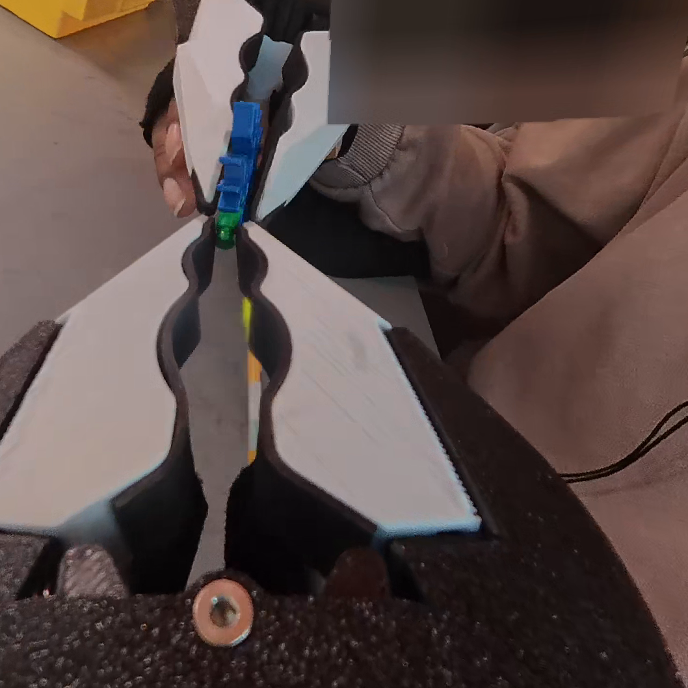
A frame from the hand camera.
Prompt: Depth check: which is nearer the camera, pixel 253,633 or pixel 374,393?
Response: pixel 253,633

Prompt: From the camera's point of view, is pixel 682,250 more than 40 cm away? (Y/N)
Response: N

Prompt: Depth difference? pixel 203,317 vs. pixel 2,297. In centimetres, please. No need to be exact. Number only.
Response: 7

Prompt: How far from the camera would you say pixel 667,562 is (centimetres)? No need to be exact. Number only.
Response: 24

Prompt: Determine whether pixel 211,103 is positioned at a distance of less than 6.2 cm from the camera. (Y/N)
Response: N

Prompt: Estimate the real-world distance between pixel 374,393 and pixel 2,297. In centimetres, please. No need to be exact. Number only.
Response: 19

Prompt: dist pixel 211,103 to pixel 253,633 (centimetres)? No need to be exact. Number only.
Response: 15

